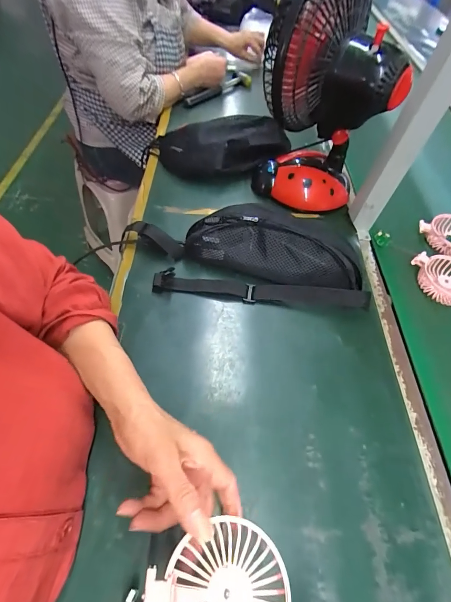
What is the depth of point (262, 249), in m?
0.449
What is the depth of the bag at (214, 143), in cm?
63.4
